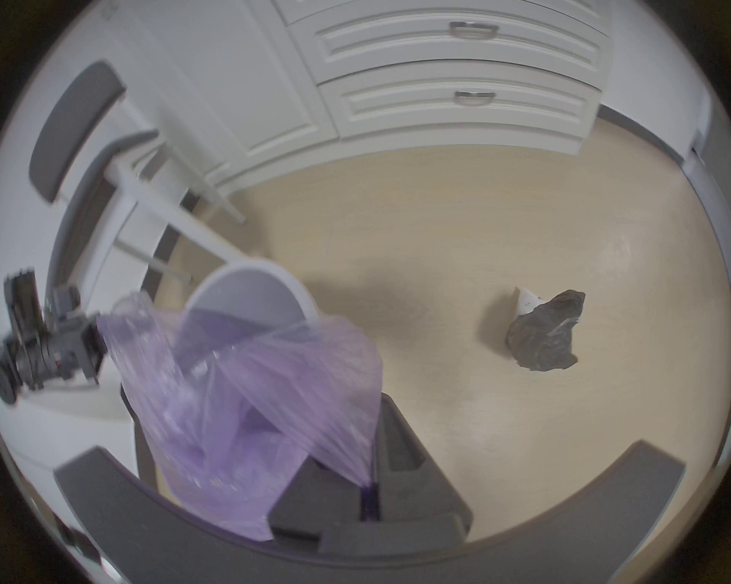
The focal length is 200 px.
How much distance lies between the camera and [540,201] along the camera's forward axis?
36.0 cm

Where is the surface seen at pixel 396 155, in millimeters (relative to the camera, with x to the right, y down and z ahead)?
(96, -430, 540)

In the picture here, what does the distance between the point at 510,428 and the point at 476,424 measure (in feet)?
0.20

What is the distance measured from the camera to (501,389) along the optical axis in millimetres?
268

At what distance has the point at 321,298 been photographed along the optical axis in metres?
0.42

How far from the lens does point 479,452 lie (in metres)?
0.24

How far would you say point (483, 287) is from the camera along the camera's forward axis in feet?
1.10

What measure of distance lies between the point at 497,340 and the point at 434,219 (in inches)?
11.20

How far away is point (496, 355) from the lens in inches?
11.45

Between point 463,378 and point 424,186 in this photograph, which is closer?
point 463,378

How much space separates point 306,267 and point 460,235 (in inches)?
14.08

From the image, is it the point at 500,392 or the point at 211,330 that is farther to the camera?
the point at 500,392

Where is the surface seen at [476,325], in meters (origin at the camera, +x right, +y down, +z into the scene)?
(0.194, 0.058, 0.319)

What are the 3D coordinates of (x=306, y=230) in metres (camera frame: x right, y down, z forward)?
(-0.163, -0.169, 0.513)

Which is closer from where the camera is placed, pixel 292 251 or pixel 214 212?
pixel 292 251

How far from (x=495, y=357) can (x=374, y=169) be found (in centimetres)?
57.3

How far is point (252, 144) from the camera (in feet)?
1.70

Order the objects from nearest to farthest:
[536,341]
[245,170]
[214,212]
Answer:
[536,341] → [245,170] → [214,212]

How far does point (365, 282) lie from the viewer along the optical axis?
0.41 metres

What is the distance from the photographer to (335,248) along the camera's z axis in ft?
1.51

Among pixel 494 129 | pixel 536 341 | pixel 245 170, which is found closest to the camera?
pixel 536 341

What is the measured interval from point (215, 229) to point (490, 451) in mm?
1089

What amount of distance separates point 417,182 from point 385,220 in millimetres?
151
